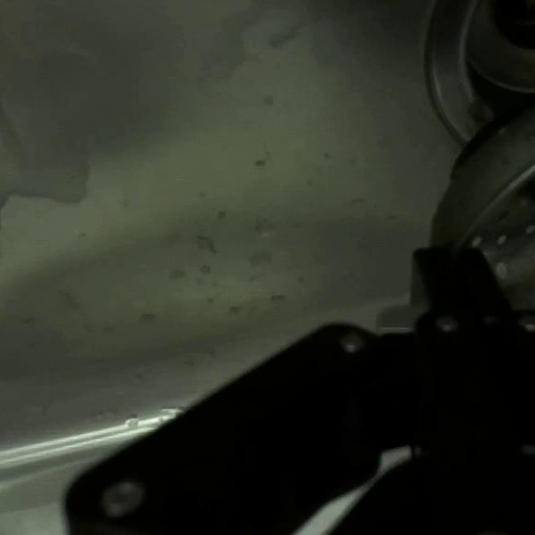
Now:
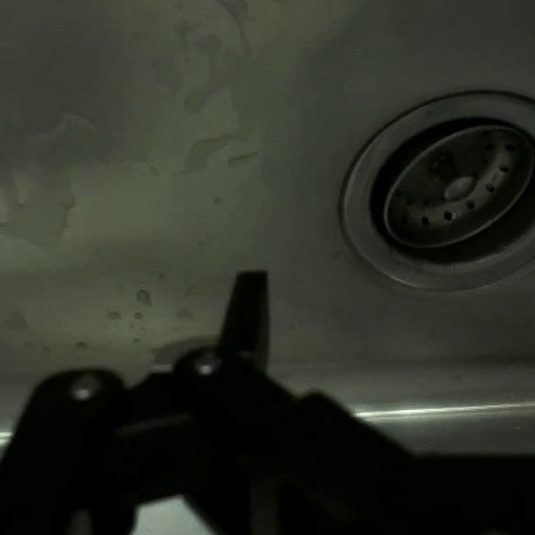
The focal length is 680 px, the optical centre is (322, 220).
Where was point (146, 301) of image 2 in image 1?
[210, 249]
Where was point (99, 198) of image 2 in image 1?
[120, 126]
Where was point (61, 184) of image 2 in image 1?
[69, 117]
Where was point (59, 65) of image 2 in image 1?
out of view
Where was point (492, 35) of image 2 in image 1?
out of view
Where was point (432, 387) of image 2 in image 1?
out of view
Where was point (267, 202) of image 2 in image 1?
[332, 89]
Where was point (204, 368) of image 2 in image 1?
on the gripper
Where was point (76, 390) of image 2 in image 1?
on the gripper
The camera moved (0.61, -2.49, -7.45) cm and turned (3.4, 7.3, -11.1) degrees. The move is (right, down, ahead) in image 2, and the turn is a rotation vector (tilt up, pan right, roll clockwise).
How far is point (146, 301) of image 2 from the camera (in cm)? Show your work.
In image 1: (210, 249)
Lens distortion: small
Without the rotation = (210, 249) rotated by (-3.4, -7.3, 11.1) degrees = (111, 259)
Parallax in y = 259 - 301 = -42 px
Pixels from centre = 259 - 220 = 39 px
Depth = (focal length * move down - pixels from centre * move ahead) / parallax = (680 * (-2.49) - 39 * (-7.45)) / (-42) = (-1693.2 - (-290.55)) / (-42) = -1402.65 / (-42) = 33.4 cm
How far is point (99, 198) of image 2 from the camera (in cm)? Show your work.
In image 1: (120, 126)
Lens distortion: small
Without the rotation = (120, 126) rotated by (-3.4, -7.3, 11.1) degrees = (43, 116)
Parallax in y = 116 - 198 = -82 px
Pixels from centre = 116 - 220 = -104 px
Depth = (focal length * move down - pixels from centre * move ahead) / parallax = (680 * (-2.49) - (-104) * (-7.45)) / (-82) = (-1693.2 - 774.8) / (-82) = -2468 / (-82) = 30.1 cm
